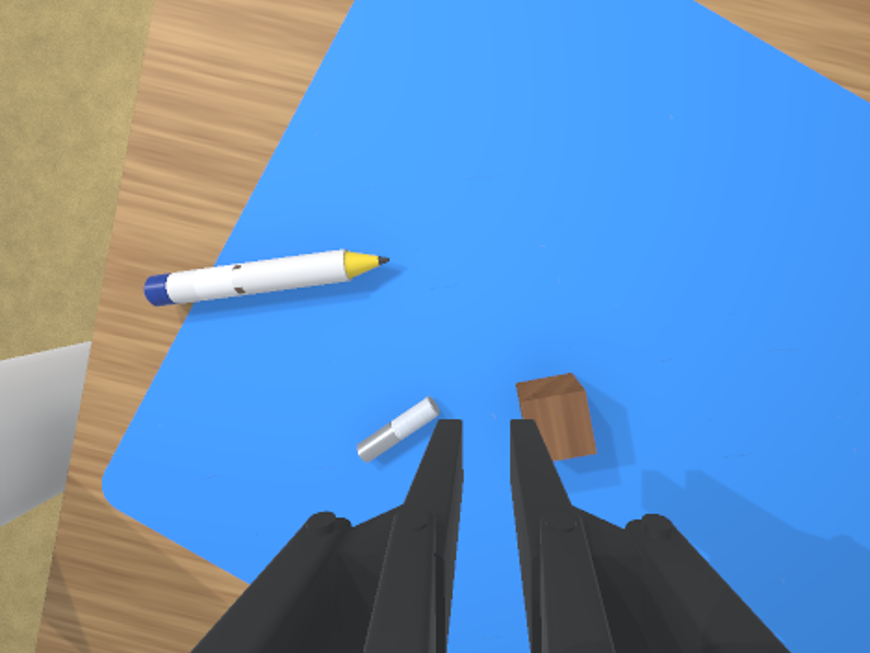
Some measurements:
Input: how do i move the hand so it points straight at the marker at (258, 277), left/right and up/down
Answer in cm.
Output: 10.7 left, then 4.6 up
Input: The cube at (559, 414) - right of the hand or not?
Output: Yes
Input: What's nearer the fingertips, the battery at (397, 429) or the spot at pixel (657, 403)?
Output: battery at (397, 429)
